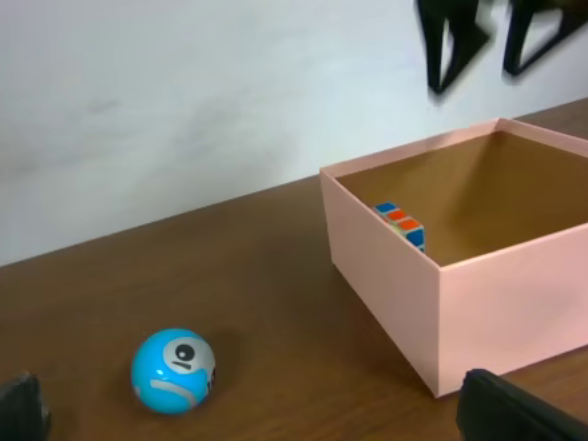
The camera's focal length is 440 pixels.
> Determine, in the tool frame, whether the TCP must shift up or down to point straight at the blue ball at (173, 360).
down
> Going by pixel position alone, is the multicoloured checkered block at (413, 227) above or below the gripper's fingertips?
above
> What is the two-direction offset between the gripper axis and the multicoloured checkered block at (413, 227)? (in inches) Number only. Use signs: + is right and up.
5.2, -3.1
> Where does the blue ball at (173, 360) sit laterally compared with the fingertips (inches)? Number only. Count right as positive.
-2.2
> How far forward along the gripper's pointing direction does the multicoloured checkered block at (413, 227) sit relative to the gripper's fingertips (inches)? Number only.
10.3
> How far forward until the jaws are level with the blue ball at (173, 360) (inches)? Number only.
6.0
